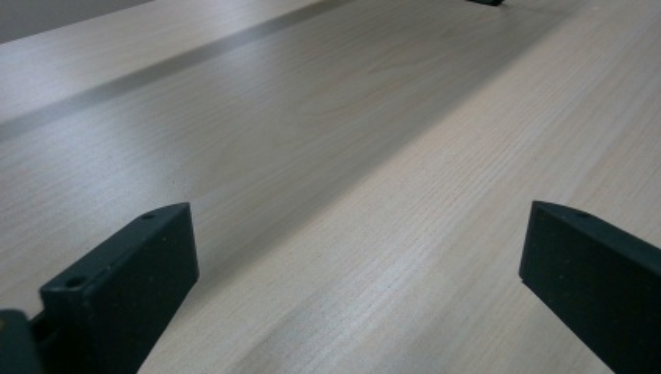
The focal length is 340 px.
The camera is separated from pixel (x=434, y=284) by 15.9 cm.
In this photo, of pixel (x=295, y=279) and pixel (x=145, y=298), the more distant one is pixel (x=295, y=279).
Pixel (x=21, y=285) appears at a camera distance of 16.5 cm.
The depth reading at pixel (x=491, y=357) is 13.6 cm.
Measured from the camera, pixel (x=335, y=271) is 16.5 cm away.
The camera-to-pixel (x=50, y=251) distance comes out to 17.9 cm.
